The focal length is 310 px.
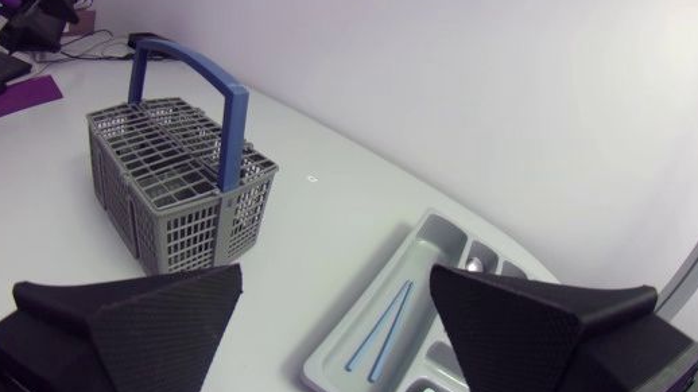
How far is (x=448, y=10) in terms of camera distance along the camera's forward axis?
588 millimetres

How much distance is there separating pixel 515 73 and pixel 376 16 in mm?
360

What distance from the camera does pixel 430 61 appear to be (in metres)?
0.653

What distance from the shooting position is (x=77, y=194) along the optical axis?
0.983 feet

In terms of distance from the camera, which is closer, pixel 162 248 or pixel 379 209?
pixel 162 248

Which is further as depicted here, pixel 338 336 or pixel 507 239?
pixel 507 239

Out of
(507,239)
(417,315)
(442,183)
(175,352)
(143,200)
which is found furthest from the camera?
(442,183)

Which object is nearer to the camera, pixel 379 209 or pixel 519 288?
pixel 519 288

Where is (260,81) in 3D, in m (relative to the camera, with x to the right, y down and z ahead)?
(-0.273, -0.357, 0.879)

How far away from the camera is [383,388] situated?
0.859 ft

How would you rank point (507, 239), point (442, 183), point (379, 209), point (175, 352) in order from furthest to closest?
point (442, 183) > point (507, 239) > point (379, 209) > point (175, 352)

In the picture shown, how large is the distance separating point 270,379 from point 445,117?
645 mm

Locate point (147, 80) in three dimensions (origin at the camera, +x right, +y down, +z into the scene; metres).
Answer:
(-0.575, -0.333, 0.694)

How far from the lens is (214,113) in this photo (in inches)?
25.60

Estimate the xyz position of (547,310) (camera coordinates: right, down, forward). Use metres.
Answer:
(0.038, 0.022, 0.047)

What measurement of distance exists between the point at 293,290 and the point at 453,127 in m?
0.539

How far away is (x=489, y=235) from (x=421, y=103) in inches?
13.70

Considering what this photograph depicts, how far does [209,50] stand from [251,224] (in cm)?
90.4

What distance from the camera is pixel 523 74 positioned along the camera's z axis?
56.9 cm

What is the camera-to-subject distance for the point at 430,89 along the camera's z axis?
2.224 ft

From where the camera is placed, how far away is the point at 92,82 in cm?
57.3

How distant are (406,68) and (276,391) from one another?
2.275 feet

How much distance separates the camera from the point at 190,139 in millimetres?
298
